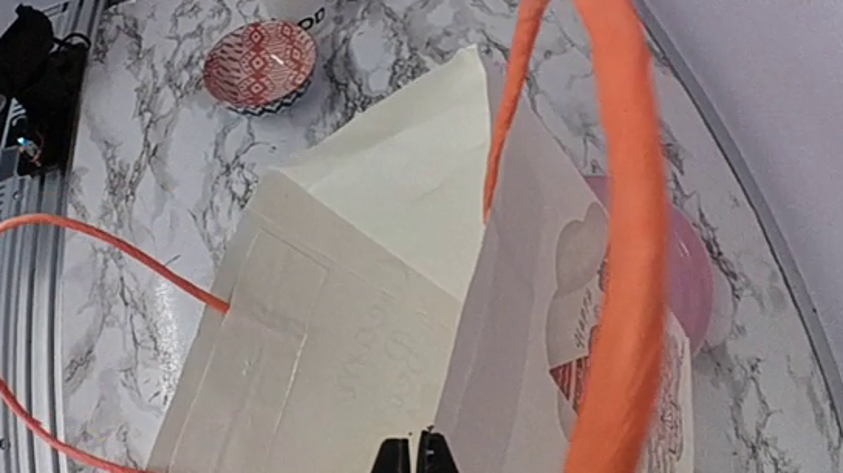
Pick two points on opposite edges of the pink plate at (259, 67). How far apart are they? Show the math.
Actual size ≈ 11.4 cm
Edge pixels: (204, 67), (313, 67)
Apparent size = 313 − 204 = 109 px
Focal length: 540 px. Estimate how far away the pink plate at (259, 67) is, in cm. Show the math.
Depth = focal length × actual size / apparent size = 540 × 11.4 / 109 = 56.5 cm
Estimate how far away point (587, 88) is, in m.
0.56
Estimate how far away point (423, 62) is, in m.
0.58
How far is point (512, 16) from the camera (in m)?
0.62
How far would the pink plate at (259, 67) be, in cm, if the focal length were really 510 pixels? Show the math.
Depth = focal length × actual size / apparent size = 510 × 11.4 / 109 = 53.3 cm
